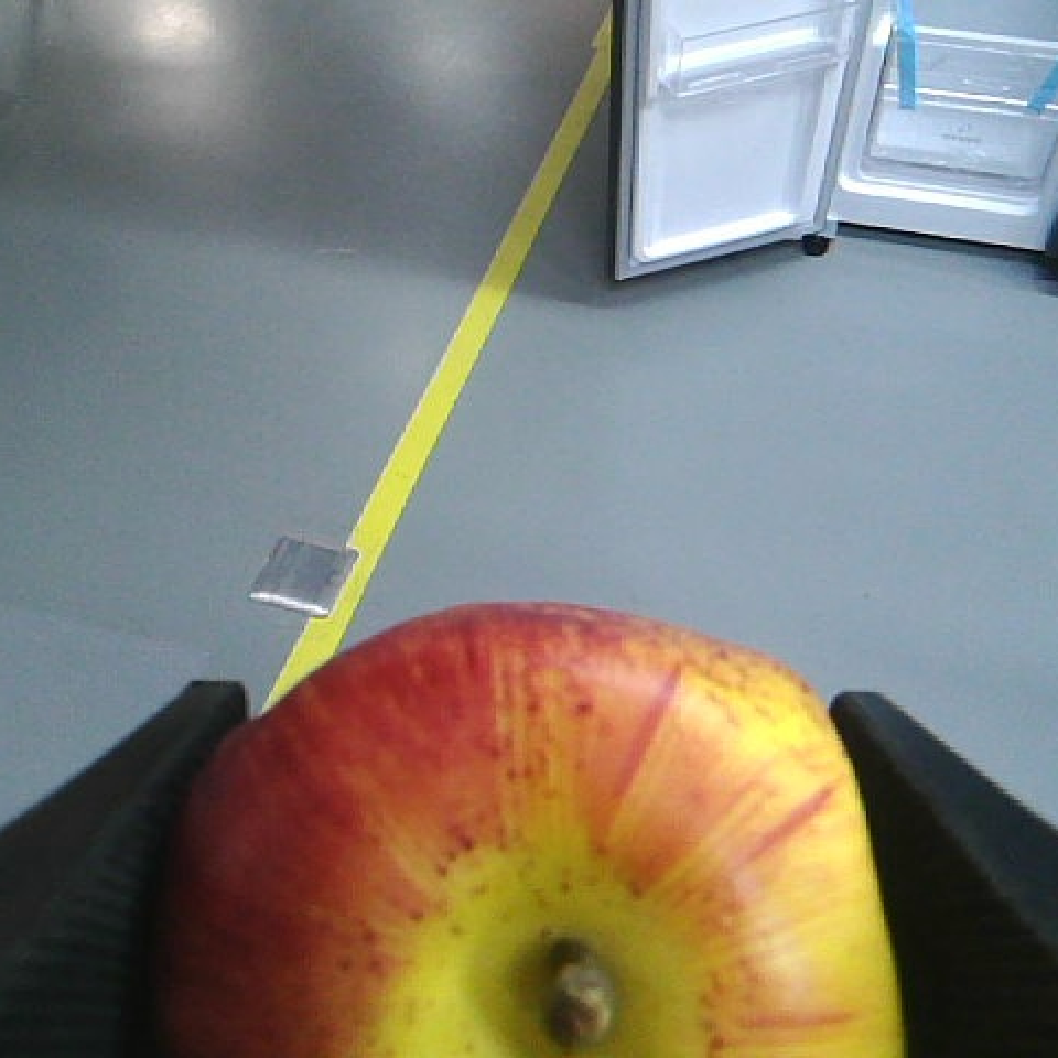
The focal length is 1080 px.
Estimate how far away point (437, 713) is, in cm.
9.6
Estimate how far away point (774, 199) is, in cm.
179.3
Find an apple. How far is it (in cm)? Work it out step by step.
Position in the image: (532, 827)
Edge pixels: (175, 830), (865, 830)
Apparent span = 865 - 175 = 690 px
Real span ≈ 6.2 cm
Distance = focal length × real span / apparent span = 1080 × 6.2 / 690 = 9.7 cm
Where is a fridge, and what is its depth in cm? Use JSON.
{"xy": [772, 120], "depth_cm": 166.2}
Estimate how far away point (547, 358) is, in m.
1.77
